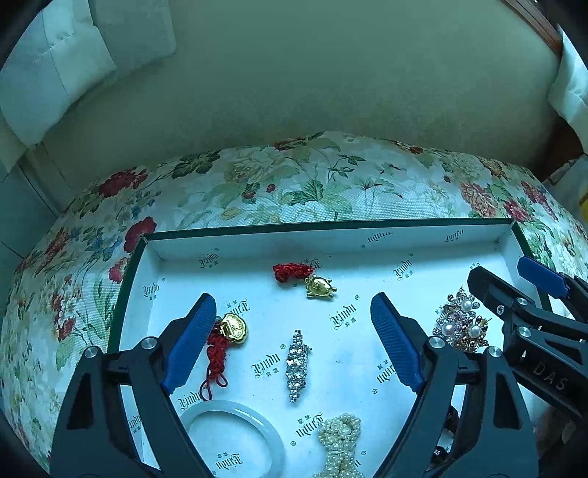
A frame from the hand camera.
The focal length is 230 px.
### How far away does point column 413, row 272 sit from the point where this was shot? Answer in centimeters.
15.3

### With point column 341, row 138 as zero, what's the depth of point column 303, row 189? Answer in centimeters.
-5.8

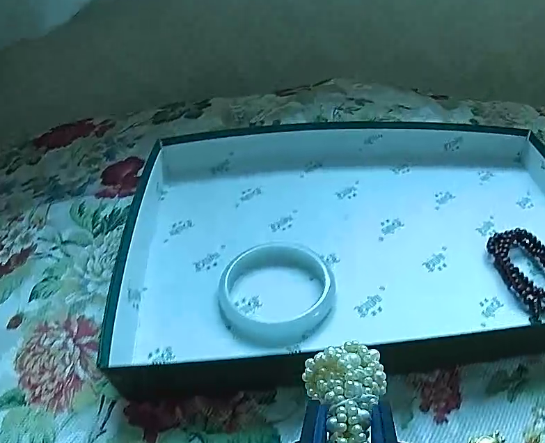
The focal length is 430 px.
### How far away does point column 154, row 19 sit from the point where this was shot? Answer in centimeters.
48.9

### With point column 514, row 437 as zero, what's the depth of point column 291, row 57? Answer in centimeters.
36.3

